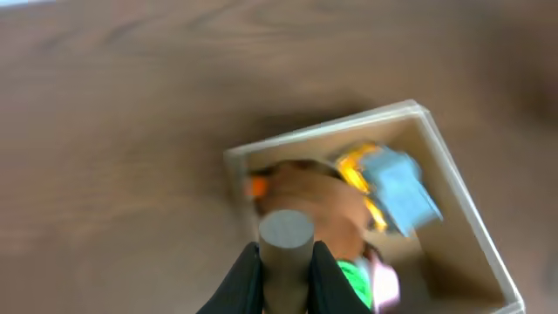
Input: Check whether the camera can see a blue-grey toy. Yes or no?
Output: Yes
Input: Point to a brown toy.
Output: (316, 200)
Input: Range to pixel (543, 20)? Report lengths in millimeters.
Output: 481 mm
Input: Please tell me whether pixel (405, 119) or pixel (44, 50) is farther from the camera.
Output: Pixel (44, 50)
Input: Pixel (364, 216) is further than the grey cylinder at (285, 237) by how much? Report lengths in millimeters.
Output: 187 mm
